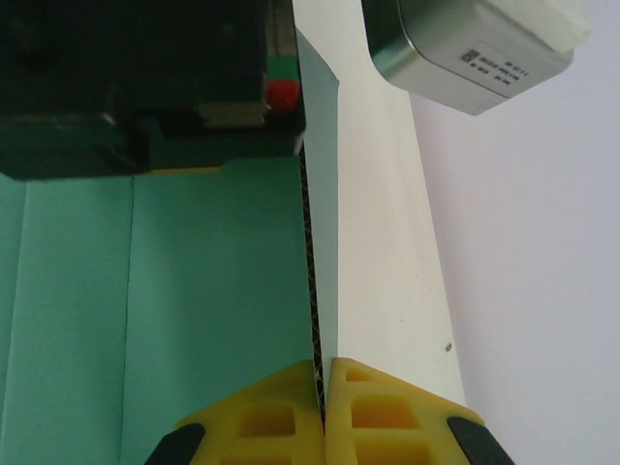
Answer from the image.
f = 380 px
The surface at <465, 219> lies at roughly 38.5 centimeters from the camera.
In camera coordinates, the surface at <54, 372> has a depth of 13.3 centimeters.
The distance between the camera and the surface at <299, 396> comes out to 7.2 centimeters.
